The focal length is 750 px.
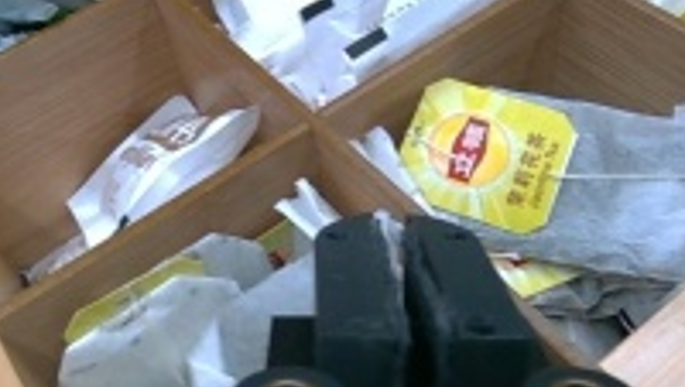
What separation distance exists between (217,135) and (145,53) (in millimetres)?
46

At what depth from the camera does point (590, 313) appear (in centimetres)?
14.9

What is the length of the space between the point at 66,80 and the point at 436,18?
91 millimetres

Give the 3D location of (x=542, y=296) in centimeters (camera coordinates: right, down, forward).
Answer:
(3.8, 2.0, 14.3)

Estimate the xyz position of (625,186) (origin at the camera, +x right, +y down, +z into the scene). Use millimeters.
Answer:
(55, -1, 146)

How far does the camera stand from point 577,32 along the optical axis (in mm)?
171

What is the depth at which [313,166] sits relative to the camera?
143mm

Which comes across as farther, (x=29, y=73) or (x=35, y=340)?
(x=29, y=73)

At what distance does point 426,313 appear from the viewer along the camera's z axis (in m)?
0.082

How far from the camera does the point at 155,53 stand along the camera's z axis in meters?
0.193

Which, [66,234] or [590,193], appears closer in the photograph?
[590,193]

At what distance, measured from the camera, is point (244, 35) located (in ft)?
0.616

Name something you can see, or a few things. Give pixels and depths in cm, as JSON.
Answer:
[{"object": "yellow-labelled tea bag", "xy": [559, 176], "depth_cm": 14.7}]

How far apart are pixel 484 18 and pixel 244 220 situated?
0.066 m

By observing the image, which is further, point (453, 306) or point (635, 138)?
point (635, 138)

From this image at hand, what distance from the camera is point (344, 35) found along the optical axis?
17.7 centimetres

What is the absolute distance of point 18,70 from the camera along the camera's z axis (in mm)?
173

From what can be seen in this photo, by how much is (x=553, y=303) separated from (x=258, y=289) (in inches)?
2.39
